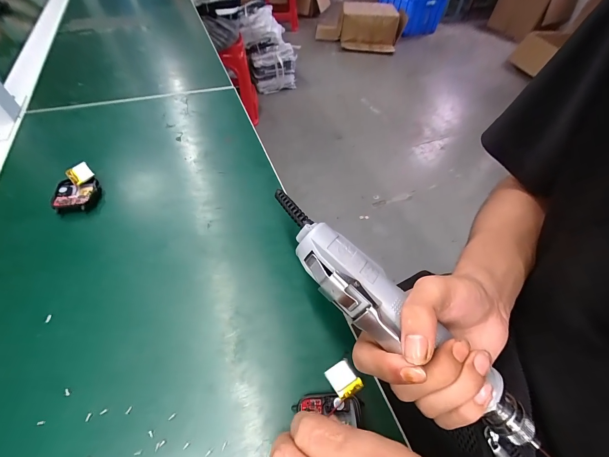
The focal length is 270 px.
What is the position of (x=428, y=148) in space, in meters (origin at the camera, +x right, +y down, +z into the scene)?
(0.773, -0.498, 1.691)

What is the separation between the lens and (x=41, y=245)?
0.831 ft

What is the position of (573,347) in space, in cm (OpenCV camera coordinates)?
(22.4, 9.9, 22.6)

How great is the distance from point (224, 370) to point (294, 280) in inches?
3.59

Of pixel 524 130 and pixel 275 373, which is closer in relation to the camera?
pixel 275 373

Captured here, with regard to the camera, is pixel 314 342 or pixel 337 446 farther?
pixel 314 342

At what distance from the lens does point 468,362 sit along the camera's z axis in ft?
0.530

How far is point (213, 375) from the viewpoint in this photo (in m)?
0.197

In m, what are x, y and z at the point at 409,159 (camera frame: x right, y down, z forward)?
(0.650, -0.425, 1.684)

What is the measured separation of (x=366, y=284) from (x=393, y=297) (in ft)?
0.066

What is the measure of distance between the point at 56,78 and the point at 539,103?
2.213ft

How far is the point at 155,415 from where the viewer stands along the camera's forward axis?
18.0cm

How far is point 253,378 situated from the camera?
198 millimetres

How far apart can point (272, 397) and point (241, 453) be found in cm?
3.5

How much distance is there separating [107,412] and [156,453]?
44mm

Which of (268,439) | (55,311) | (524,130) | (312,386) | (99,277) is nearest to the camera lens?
(268,439)

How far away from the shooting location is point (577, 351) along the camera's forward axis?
22.4 centimetres

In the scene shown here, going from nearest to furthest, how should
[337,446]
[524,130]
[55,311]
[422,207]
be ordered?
[337,446], [55,311], [524,130], [422,207]

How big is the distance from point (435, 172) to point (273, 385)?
5.921ft

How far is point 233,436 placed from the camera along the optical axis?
17.7 cm

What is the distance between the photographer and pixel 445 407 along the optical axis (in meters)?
0.160

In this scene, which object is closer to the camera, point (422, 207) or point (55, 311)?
point (55, 311)

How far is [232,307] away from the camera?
231mm
